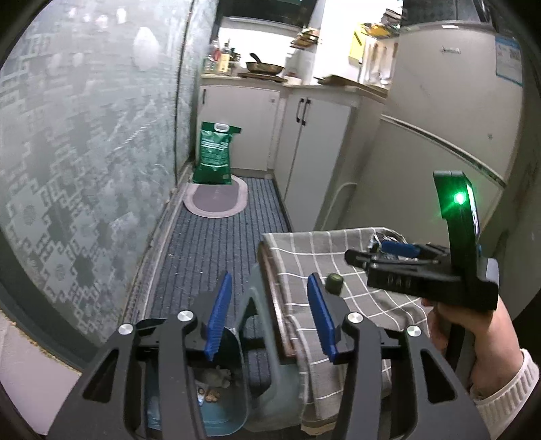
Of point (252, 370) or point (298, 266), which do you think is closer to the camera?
point (298, 266)

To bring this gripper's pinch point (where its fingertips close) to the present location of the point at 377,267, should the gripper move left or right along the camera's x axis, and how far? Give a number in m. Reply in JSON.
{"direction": "right", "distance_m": 0.091}

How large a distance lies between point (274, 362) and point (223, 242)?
0.764 meters

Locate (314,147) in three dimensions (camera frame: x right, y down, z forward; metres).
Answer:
(0.183, -0.312, 0.788)

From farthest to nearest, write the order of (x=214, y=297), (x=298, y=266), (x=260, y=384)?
(x=260, y=384) > (x=298, y=266) > (x=214, y=297)

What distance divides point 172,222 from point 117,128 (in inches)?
24.48

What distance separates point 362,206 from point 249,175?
1.101 metres

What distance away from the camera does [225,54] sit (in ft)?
3.348

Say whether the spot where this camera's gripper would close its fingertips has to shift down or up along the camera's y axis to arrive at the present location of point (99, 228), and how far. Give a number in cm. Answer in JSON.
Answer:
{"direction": "up", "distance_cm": 2.5}

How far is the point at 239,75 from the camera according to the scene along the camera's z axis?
43.07 inches

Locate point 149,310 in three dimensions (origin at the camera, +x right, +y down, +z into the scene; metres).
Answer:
(-0.409, 0.296, 0.586)

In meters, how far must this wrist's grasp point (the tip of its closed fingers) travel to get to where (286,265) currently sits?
0.139

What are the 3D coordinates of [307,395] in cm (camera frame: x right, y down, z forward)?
(3.9, 17.0, 15.2)

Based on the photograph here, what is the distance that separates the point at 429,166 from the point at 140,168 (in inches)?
30.32

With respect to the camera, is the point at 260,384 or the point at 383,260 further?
the point at 260,384

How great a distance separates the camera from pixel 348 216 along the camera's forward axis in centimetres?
65.7

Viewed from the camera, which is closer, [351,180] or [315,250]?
[315,250]

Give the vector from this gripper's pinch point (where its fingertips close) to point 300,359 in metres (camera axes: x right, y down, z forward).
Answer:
(0.031, 0.096, 0.039)

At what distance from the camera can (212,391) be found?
0.423 meters

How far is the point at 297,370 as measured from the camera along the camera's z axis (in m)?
0.176

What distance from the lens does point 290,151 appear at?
3.662ft

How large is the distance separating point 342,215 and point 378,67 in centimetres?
115.0

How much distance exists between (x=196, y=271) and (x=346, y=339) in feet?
2.619

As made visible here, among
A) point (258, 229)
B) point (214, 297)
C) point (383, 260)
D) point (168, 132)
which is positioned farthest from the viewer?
point (258, 229)

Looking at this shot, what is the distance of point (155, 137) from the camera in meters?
0.626

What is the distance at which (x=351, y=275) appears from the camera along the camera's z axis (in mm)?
295

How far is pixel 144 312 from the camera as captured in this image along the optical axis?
0.545 metres
